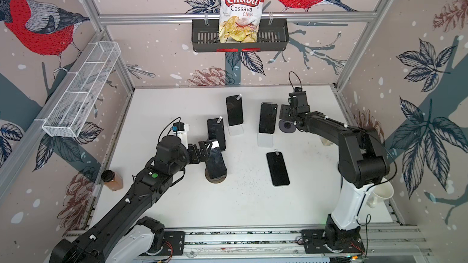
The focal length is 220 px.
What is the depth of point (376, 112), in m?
0.975
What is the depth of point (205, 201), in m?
0.843
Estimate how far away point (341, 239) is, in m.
0.651
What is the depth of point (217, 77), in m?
1.238
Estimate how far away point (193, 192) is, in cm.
85.9
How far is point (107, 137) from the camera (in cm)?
105.4
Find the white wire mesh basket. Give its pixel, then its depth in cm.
(97, 67), 89.0 cm
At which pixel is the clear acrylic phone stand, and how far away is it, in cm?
(264, 140), 100.8 cm
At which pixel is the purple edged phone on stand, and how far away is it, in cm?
(216, 130), 93.3 cm
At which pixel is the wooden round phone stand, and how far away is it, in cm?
(216, 180), 86.5 cm
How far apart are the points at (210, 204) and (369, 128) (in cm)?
60.6
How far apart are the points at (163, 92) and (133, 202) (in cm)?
80.6
